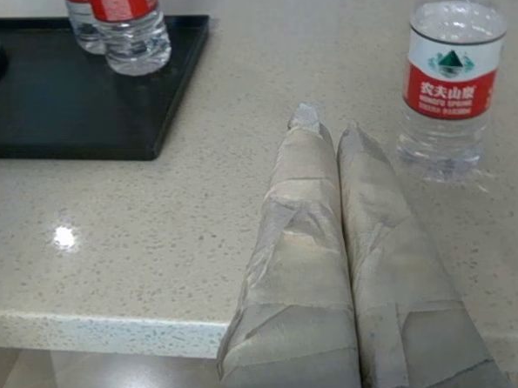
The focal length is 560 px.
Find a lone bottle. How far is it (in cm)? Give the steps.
Location: (453, 35)
Edge pixels: (411, 16), (505, 31)
Size in pixels = sqrt((505 - 411)**2 + (31 - 16)**2) = 95 px
Physical size ~ 5.8 cm
Depth = focal length * physical size / size in pixels = 560 * 5.8 / 95 = 34.2 cm
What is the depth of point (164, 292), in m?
0.358
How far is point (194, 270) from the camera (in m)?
0.371
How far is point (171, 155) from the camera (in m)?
0.462
